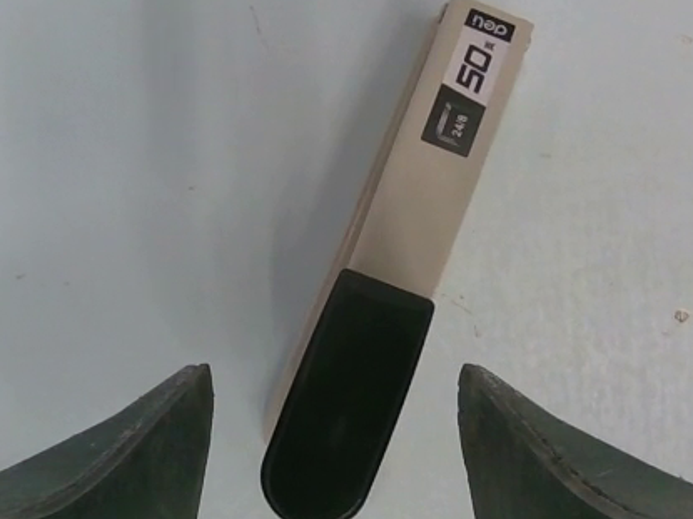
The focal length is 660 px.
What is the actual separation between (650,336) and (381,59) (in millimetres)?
123

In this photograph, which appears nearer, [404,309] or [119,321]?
[404,309]

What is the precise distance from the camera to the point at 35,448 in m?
0.22

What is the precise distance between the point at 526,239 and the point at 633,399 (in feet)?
0.20

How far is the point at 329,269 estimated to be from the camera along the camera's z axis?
0.692ft

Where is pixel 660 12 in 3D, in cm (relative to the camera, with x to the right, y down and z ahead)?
(9.7, -7.6, 20.8)

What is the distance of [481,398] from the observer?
0.12 m

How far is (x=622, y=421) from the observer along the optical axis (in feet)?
0.68

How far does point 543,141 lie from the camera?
0.21m

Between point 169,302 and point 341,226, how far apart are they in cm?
6.2

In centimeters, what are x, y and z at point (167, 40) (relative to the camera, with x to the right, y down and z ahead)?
(-5.7, -7.0, 21.4)

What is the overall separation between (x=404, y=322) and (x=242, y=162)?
8.7 centimetres

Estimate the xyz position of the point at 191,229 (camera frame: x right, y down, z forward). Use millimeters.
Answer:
(-51, -10, 214)

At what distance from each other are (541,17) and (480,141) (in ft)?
0.22

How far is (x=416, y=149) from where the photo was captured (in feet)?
0.55

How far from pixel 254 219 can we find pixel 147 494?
12.5cm

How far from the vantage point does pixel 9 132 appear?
0.22 meters

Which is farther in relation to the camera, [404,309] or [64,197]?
[64,197]

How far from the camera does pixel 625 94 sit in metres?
0.21

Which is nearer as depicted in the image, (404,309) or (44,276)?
(404,309)

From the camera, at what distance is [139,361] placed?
0.703ft
